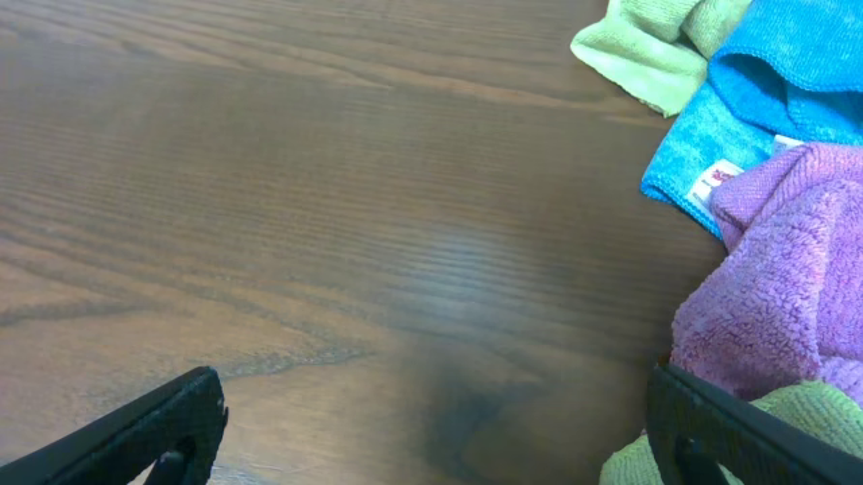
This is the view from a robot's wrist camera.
<question>Would turning the camera left reduce the error in centring the white tag at column 723, row 170?</question>
<answer>no</answer>
<question>Which of the gripper's sides, left or right, faces the white tag at column 723, row 170 from the wrist camera's view?</question>
<answer>right</answer>
